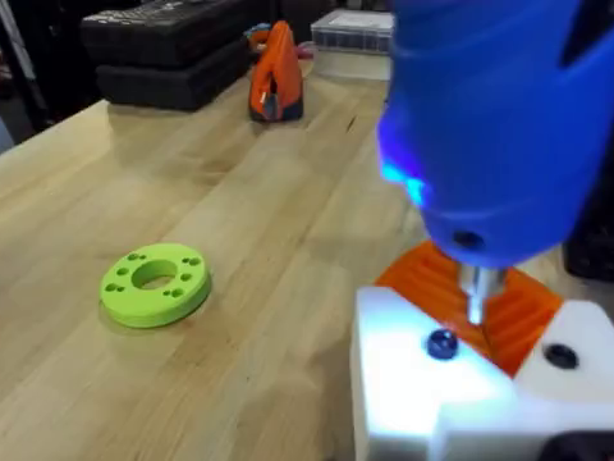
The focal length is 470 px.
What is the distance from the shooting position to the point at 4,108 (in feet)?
9.293

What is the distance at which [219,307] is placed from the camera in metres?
0.396

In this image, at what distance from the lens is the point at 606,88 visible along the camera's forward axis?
78 mm

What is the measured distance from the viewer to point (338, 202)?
515 millimetres

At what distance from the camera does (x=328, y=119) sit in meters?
0.696

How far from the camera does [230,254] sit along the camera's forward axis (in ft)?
1.488

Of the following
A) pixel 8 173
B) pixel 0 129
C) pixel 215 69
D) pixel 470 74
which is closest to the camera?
pixel 470 74

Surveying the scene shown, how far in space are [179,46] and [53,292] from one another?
418 mm

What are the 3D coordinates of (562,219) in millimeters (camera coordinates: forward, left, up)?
(93, -53, 2)

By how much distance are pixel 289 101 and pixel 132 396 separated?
1.517 ft

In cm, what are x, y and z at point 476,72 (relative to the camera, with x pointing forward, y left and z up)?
(7.7, -2.8, 2.6)

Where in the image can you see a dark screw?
[443,345]

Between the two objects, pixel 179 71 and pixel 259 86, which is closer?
pixel 259 86

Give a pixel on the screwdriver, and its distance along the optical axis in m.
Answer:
(507,115), 0.078 m

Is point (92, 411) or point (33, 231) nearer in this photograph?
point (92, 411)

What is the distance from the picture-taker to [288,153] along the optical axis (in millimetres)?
615

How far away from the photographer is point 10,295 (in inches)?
16.64

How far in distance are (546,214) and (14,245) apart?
0.516 metres

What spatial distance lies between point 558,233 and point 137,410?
1.009ft
